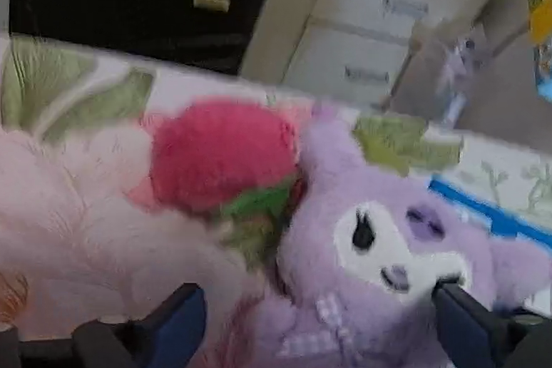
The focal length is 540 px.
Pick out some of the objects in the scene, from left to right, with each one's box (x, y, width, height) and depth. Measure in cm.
1. pink fluffy ball: [150, 100, 147, 113], 17.1 cm
2. clear plastic bag: [387, 24, 106, 103], 101.5 cm

